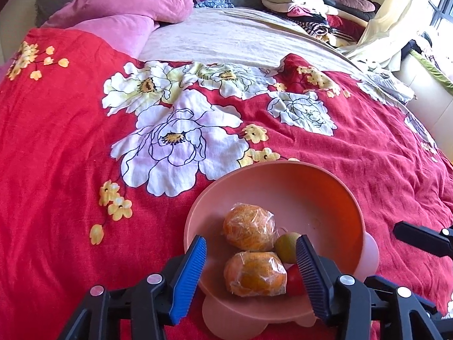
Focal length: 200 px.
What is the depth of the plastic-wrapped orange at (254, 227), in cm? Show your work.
Actual span ≈ 3.9 cm
Endpoints: (222, 225), (273, 229)
Span in the image = sqrt((273 - 222)^2 + (229 - 225)^2) = 51 px
Distance from the camera = focal length * actual span / span in the image = 200 * 3.9 / 51 = 15.3 cm
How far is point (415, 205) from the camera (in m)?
0.224
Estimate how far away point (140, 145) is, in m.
0.194
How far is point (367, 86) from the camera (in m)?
0.413
